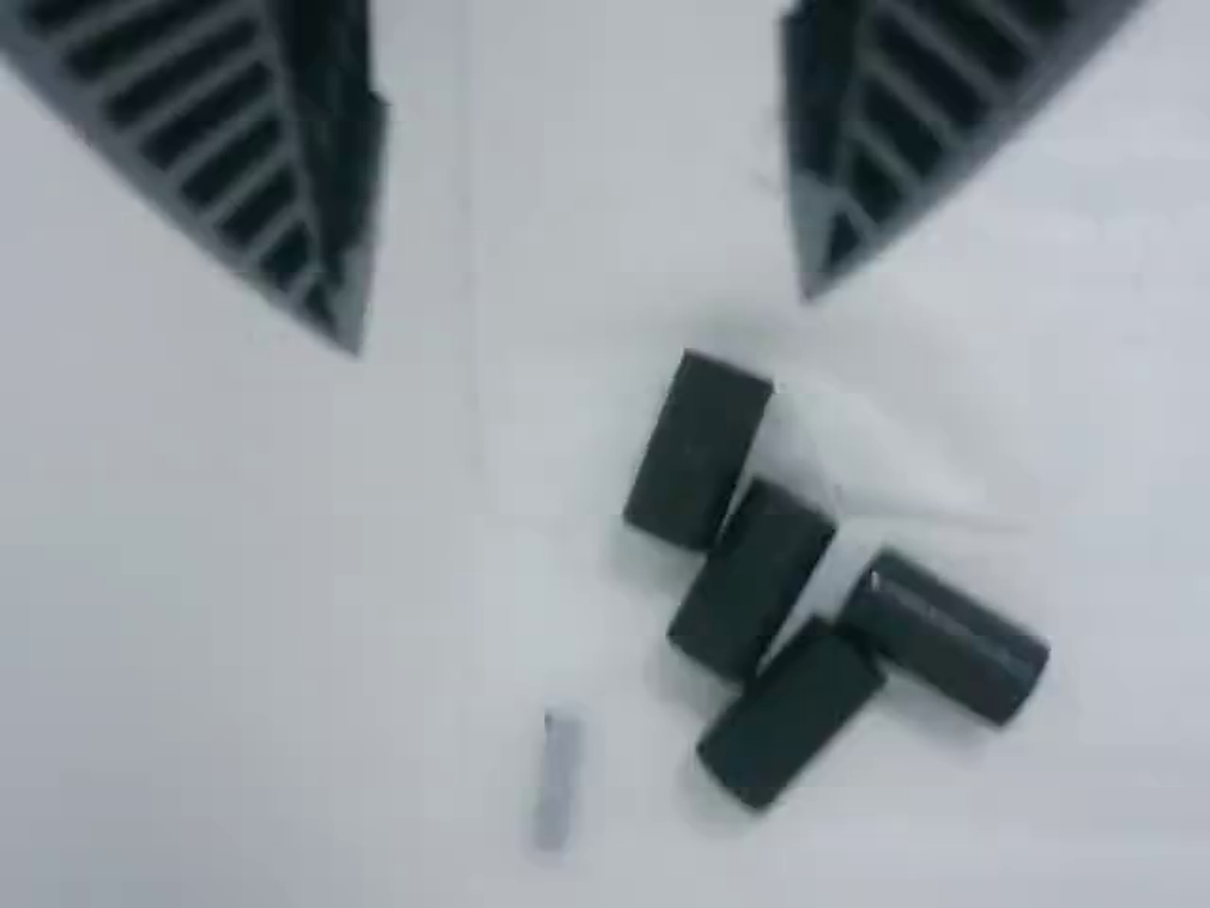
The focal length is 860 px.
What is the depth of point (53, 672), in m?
0.331
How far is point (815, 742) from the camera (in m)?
0.276
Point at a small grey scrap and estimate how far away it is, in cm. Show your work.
Position in the image: (560, 776)
Edges: (549, 852), (565, 715)
Span in pixels = sqrt((565 - 549)^2 + (852 - 715)^2) = 138 px
Physical span: about 4.8 cm
Distance = focal length * physical span / span in pixels = 860 * 4.8 / 138 = 29.9 cm
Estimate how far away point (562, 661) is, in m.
0.315
